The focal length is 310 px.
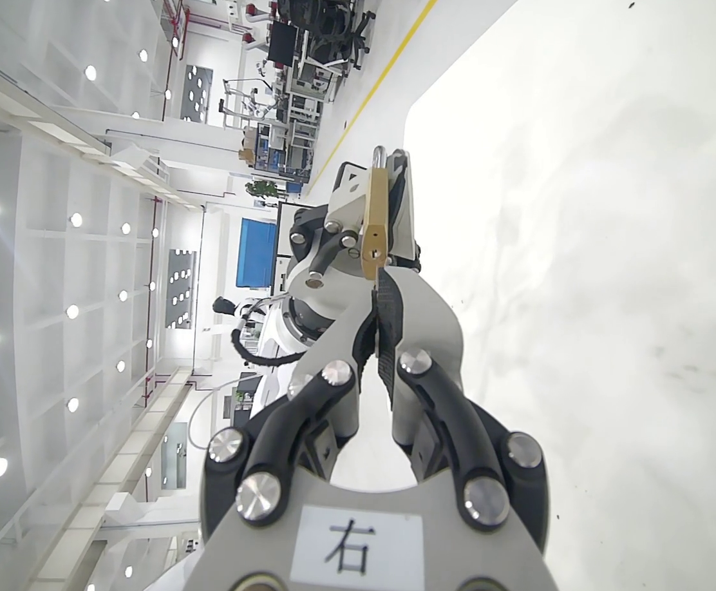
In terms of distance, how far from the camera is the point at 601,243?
0.734 feet

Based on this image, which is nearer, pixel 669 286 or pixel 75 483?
pixel 669 286

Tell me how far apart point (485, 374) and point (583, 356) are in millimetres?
123

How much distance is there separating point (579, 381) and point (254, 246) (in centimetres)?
207.6

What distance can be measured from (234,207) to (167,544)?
6.063 m

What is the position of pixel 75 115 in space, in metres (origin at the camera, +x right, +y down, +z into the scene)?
(-3.220, -2.045, 3.196)

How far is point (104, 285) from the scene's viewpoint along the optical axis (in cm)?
455.5

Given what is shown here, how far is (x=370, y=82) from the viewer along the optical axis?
3147mm

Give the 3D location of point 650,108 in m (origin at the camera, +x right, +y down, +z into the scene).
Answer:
(0.200, -0.127, 0.187)

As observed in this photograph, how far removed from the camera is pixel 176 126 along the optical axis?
13.240 feet

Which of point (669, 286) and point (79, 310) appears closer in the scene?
point (669, 286)

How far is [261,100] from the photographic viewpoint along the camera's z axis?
5211mm

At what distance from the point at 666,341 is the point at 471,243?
0.718 ft

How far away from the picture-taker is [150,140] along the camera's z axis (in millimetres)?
3976

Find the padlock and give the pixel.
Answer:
[376, 214]

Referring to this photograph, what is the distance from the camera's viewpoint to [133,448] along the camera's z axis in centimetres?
495.3

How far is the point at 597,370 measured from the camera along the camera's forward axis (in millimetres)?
227

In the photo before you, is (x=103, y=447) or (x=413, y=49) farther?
(x=103, y=447)
